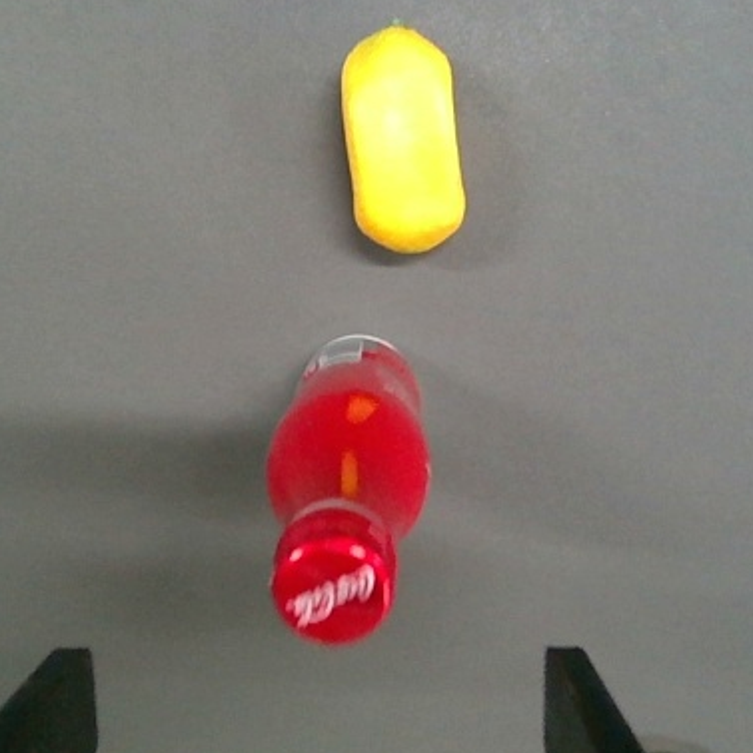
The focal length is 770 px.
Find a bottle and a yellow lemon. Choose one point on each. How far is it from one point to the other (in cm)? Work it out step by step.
Bottle: pixel (344, 488), depth ≈ 20.1 cm
Yellow lemon: pixel (402, 136), depth ≈ 27.6 cm
Gap across the image ≈ 11.9 cm
Depth gap = 27.6 - 20.1 = 7.5 cm
Distance = √(gap across the image² + depth gap²) = √(11.9² + 7.5²) = 14.1 cm
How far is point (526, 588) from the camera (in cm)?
36.8
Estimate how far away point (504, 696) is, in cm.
38.3
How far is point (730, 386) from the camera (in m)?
0.344
